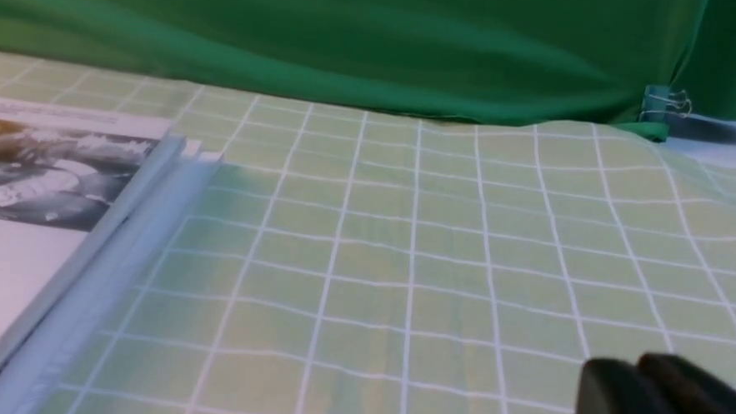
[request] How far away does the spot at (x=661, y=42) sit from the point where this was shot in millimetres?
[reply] About 625 mm from the camera.
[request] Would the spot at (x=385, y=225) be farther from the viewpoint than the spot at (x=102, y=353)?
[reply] Yes
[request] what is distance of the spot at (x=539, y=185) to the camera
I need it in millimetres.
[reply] It's 549 mm away.
